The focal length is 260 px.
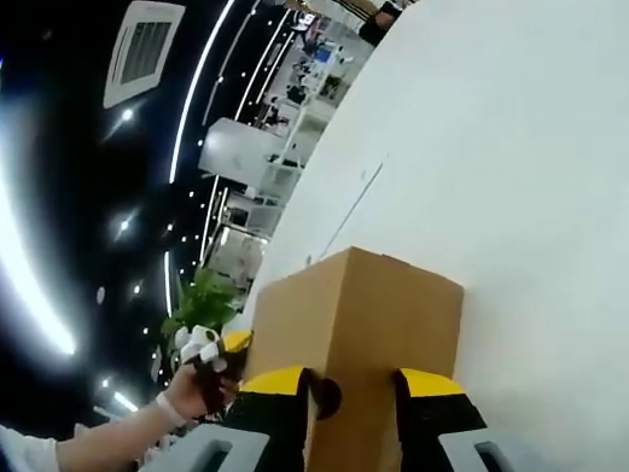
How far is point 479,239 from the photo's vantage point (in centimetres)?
15.1

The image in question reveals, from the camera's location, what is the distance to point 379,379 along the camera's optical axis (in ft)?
0.334

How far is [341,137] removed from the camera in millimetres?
618

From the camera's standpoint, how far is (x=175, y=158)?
3.970 metres

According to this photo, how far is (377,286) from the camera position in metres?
0.116

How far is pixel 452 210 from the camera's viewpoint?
0.187 meters

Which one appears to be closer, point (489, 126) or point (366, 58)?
point (489, 126)

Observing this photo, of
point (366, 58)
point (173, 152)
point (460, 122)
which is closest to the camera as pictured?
point (460, 122)

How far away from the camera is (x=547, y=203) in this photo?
104mm

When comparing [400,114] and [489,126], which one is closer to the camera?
[489,126]

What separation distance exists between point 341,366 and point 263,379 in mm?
34

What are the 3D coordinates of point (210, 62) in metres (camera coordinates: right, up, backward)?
(-2.148, 3.462, -3.875)

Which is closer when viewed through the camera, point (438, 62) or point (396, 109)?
point (438, 62)

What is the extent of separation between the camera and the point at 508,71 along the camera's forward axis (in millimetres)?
147

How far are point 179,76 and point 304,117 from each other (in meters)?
2.276

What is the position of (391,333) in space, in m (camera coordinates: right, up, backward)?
(0.037, -0.047, -0.111)

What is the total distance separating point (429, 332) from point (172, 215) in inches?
220.43

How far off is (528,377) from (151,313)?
612.5 centimetres

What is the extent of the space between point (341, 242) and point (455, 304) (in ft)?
0.830

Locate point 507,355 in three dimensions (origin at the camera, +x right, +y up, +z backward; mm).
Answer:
(107, -66, -100)

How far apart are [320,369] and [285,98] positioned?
625.0 cm

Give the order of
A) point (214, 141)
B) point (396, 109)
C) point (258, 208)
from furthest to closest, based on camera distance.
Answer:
point (214, 141) → point (258, 208) → point (396, 109)

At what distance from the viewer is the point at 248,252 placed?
6.359m
